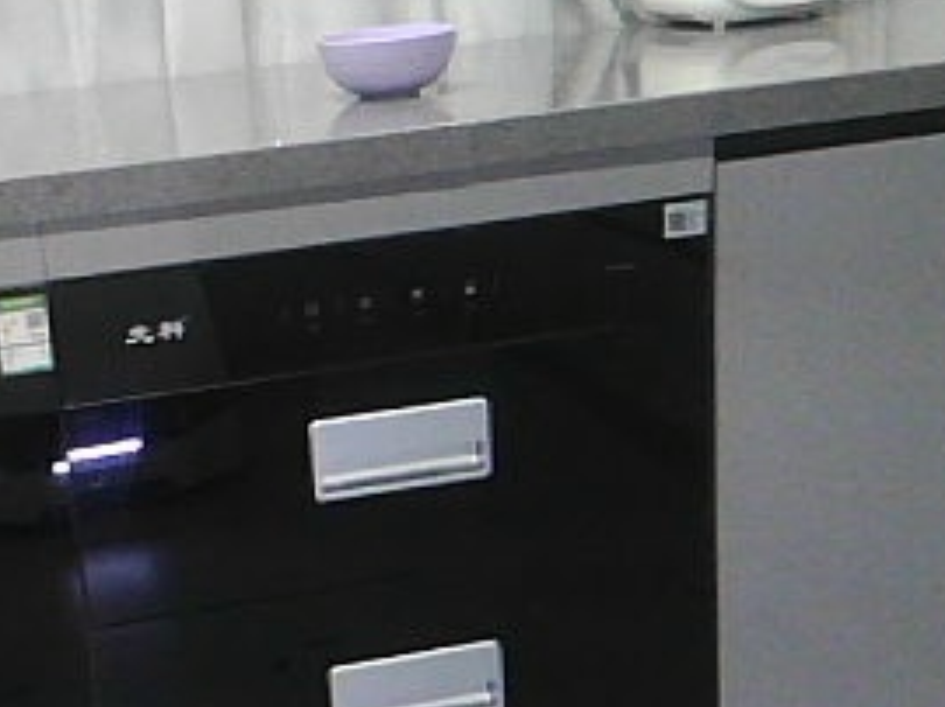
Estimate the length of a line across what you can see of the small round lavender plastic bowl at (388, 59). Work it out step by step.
Real size ≈ 11.5 cm
Edges: (323, 59), (449, 59)
Size in pixels = 449 − 323 = 126 px
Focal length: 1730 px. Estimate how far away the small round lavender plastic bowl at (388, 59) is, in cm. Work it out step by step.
Distance from the camera = focal length × real size ÷ size in pixels = 1730 × 11.5 ÷ 126 = 157.9 cm
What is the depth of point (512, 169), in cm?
146.3
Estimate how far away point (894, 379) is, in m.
1.595
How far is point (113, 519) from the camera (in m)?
1.484
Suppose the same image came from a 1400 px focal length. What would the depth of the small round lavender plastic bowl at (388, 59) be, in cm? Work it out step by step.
Distance from the camera = focal length × real size ÷ size in pixels = 1400 × 11.5 ÷ 126 = 127.8 cm
